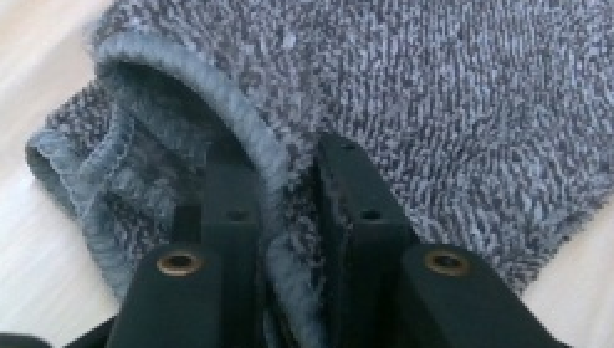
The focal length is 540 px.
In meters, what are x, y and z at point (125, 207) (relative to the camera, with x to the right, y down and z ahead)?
(-0.032, 0.006, 0.093)

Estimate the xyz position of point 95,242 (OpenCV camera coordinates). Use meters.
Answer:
(-0.037, 0.012, 0.091)

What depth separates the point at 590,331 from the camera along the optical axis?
14.1 centimetres

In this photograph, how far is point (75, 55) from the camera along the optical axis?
0.391 feet

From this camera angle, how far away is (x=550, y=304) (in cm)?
14.0

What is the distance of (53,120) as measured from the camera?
0.318ft

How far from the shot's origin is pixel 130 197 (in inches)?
3.66

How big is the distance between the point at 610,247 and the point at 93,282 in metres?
0.13

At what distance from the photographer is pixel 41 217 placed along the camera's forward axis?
3.92 inches

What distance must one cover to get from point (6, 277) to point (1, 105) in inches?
1.49

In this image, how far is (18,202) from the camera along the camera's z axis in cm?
10.3

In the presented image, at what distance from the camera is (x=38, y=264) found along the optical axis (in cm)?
10.2

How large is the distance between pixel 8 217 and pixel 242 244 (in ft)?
0.20
